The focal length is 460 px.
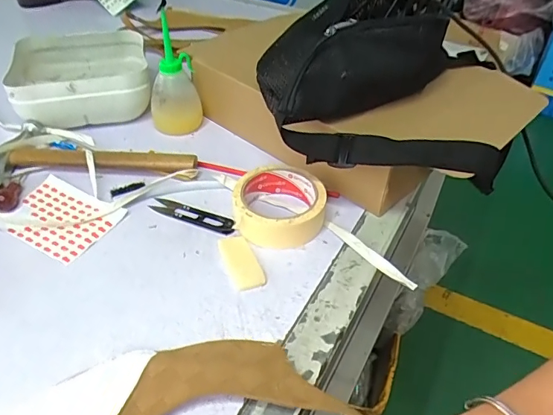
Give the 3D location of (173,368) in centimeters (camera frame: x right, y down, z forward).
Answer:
(-7.9, 12.4, 35.3)

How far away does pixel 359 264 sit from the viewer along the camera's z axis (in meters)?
0.45

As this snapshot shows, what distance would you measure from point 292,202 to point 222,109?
0.18 meters

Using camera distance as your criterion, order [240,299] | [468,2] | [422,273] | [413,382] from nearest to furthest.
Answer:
[240,299]
[422,273]
[413,382]
[468,2]

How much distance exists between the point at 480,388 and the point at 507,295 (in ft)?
1.50

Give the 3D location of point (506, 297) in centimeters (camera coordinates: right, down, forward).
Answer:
(80.3, 31.4, 159.1)

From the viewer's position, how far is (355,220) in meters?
0.50

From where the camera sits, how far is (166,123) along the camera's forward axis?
60.6cm

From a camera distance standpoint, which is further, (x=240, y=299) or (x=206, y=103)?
(x=206, y=103)

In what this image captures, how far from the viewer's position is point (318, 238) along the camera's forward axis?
480mm

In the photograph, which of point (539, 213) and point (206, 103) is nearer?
point (206, 103)

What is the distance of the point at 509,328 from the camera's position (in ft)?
4.19

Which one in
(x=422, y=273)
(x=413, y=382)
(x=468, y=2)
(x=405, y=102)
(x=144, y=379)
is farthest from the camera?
(x=468, y=2)

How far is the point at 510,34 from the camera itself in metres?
1.88

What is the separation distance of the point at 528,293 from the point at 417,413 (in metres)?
0.66

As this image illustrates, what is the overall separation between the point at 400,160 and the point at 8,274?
38.7 cm

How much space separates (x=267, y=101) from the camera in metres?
0.50

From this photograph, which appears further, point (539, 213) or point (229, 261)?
point (539, 213)

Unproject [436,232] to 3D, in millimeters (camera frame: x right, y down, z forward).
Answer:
(384, 59, 1095)

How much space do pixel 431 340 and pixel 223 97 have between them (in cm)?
100.1

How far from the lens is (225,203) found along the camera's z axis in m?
0.52

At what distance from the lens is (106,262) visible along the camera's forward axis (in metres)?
0.44

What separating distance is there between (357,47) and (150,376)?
0.36 m
